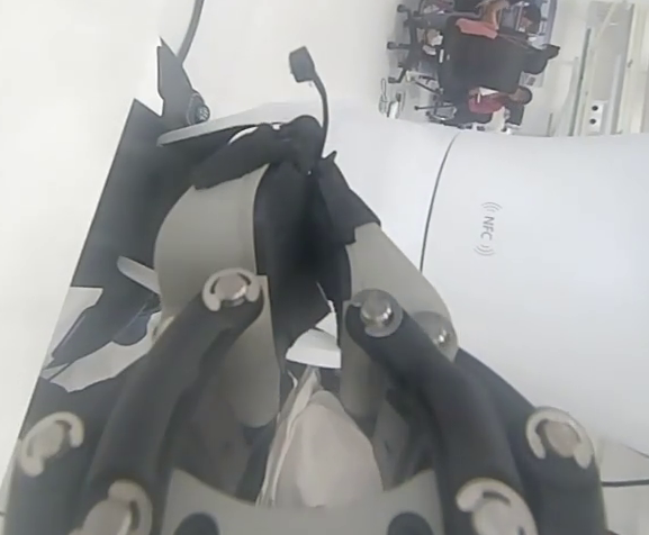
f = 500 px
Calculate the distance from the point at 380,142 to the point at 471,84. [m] 3.660
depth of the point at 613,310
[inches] 12.8
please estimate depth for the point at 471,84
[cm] 363.4
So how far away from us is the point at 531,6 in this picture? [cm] 332.4
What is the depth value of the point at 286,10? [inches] 75.0
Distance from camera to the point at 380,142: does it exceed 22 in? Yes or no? no
